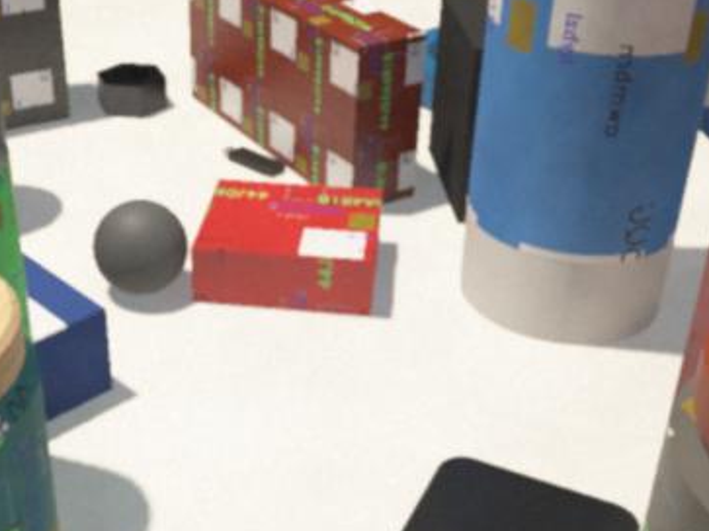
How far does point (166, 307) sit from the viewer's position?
1.611 feet

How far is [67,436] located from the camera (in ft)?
1.353

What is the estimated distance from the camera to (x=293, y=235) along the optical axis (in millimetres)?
493

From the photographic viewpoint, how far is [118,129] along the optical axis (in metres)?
0.651

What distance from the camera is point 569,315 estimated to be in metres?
0.474

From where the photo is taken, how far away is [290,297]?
490mm

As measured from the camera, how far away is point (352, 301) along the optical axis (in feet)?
1.601
